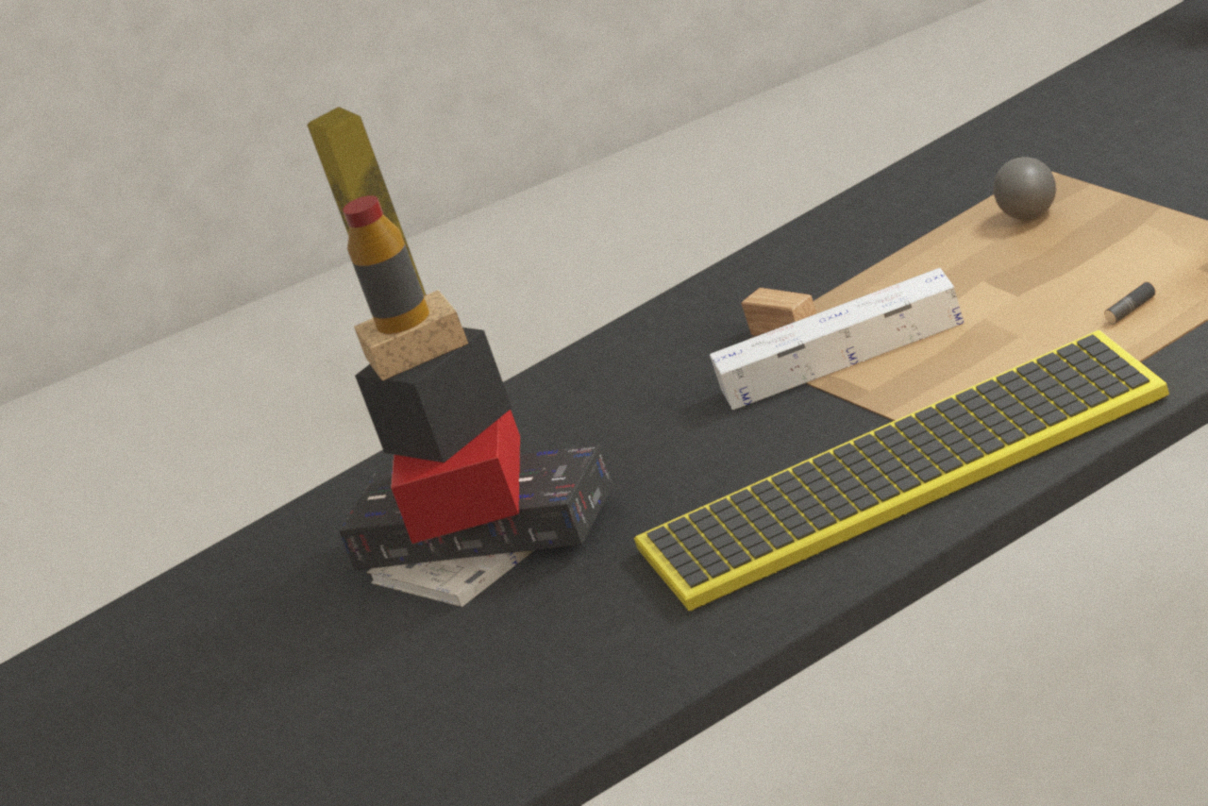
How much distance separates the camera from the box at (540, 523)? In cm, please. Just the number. 332
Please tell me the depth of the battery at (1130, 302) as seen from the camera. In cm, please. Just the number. 340
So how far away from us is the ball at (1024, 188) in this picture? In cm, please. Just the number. 359
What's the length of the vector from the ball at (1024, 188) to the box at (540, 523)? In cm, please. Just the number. 58
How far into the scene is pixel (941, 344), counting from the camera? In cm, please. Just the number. 346
